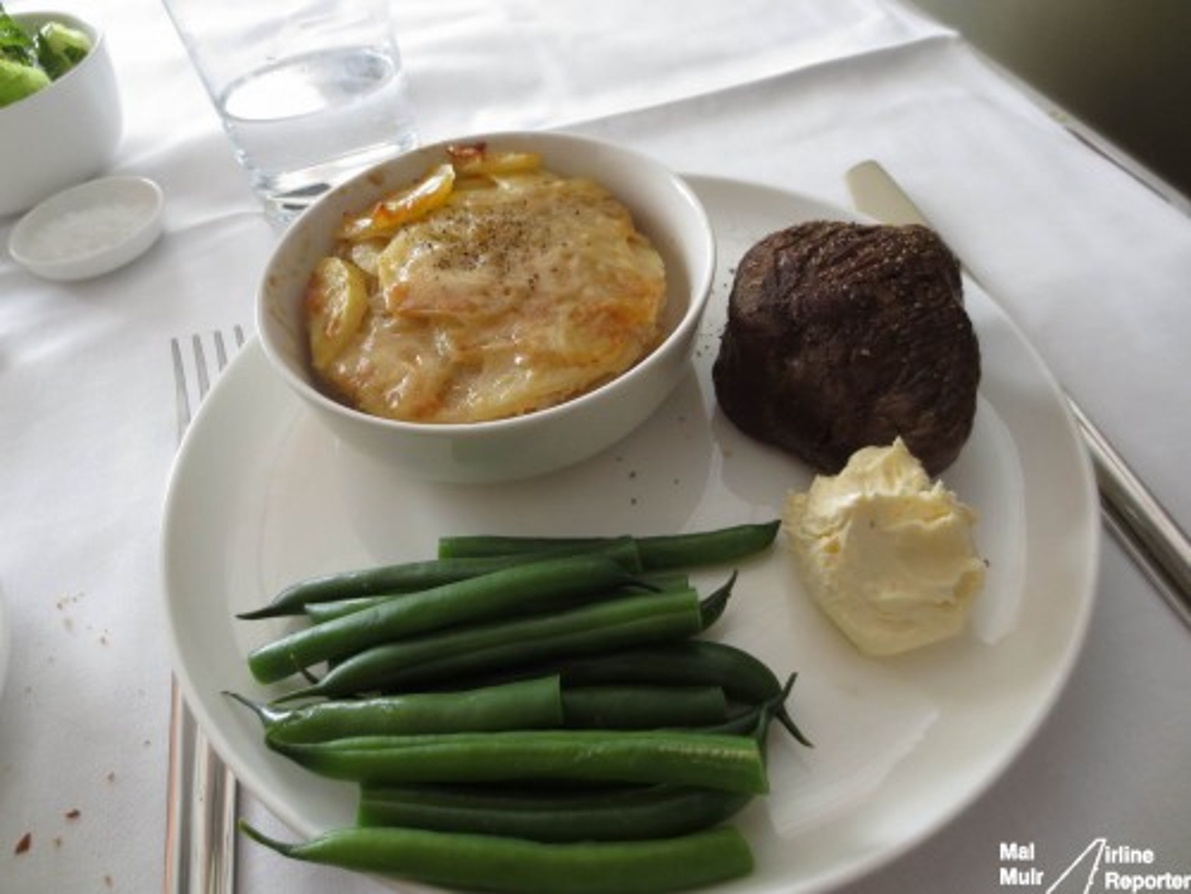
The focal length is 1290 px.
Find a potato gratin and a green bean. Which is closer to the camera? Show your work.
Potato gratin: at (482, 294), depth ≈ 35.8 cm
Green bean: at (541, 759), depth ≈ 28.9 cm
Depths: 28.9 < 35.8
Answer: green bean
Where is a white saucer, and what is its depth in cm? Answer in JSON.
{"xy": [89, 227], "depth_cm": 49.3}
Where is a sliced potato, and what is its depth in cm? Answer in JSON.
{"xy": [403, 206], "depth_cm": 38.6}
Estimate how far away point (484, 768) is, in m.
0.290
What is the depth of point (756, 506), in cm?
34.9
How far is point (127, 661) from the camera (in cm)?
35.5
